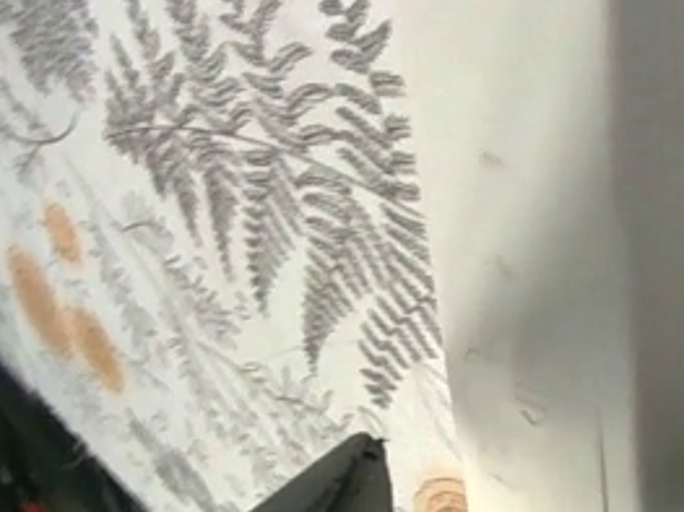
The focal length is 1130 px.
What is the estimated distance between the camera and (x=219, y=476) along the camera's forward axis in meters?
0.314

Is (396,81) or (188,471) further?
(188,471)

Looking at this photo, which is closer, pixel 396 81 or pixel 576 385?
pixel 576 385

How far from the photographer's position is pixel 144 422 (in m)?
0.347

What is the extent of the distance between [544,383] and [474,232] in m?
0.021

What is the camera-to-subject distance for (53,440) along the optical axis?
431 millimetres

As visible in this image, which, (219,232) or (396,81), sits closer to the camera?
(396,81)

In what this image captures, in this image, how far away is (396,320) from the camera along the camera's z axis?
0.206 m

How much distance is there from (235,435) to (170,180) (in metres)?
0.069

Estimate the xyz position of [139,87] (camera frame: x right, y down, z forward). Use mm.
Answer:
(-42, -36, 255)

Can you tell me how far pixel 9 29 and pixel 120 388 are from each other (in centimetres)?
10.8

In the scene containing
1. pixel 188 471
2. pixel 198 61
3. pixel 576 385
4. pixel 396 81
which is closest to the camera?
pixel 576 385

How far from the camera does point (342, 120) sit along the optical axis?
0.195 m

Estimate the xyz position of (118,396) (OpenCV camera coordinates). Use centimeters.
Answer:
(-6.6, 4.3, 35.9)

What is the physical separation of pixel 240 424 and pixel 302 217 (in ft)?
0.282

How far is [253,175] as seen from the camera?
0.754ft

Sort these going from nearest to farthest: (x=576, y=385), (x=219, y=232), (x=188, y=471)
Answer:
(x=576, y=385), (x=219, y=232), (x=188, y=471)

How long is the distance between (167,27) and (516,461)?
124 millimetres

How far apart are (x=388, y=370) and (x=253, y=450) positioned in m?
0.083

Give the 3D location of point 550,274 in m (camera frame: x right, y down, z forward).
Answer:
(0.025, 0.002, 0.131)

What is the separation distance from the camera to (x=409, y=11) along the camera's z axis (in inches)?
5.35

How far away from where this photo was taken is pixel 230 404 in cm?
28.8

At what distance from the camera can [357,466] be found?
12.7cm
